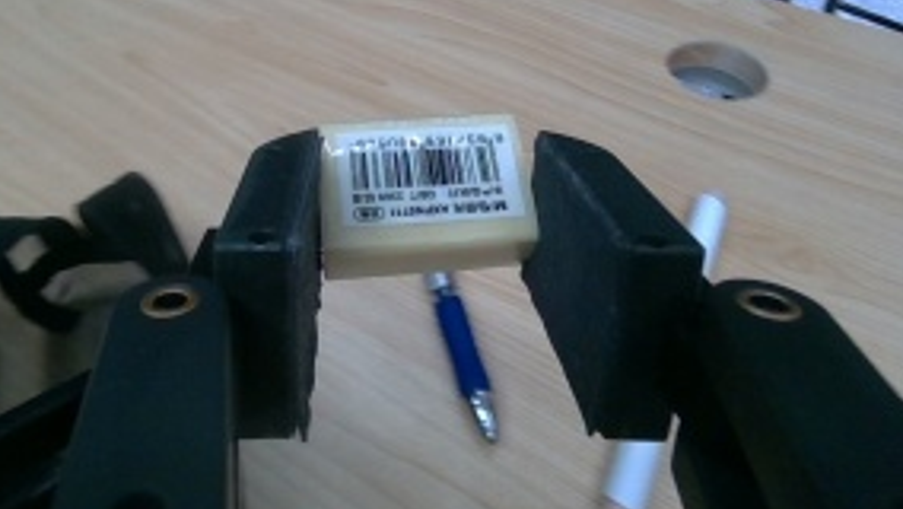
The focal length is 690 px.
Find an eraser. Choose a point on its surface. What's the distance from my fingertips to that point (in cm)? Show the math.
Where the fingertips would meet: pixel (413, 201), depth: about 11.2 cm
Eraser: pixel (421, 192), depth: about 9.0 cm
Ahead = object depth - fingertip depth = 9.0 - 11.2 = -2.2 cm
Right of the fingertips: about -0.1 cm
Down from the fingertips: about -0.3 cm
Distance = sqrt(ahead^2 + right^2 + down^2) = sqrt((-2.2)^2 + (-0.1)^2 + (-0.3)^2) = 2.2 cm
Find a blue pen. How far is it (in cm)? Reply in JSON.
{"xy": [465, 354], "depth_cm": 24.4}
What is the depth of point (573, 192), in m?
0.08
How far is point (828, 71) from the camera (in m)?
0.36
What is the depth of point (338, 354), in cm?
25.8
